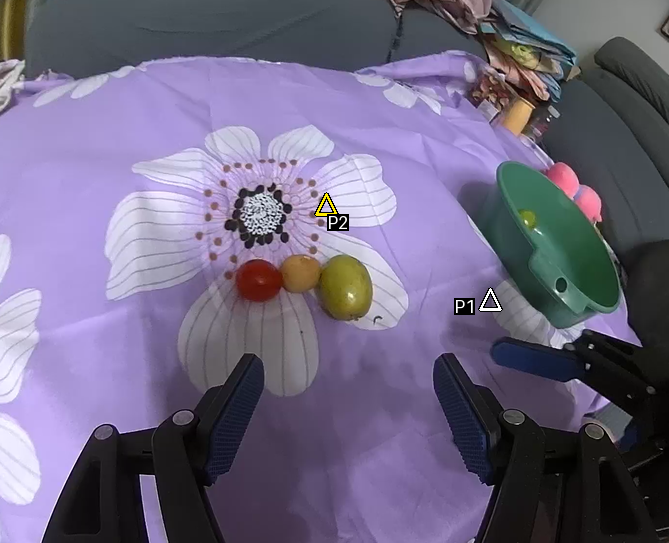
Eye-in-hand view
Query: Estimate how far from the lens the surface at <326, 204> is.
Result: about 9.2 inches
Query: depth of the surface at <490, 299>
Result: about 8.8 inches
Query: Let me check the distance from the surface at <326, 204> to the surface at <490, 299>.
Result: about 6.1 inches
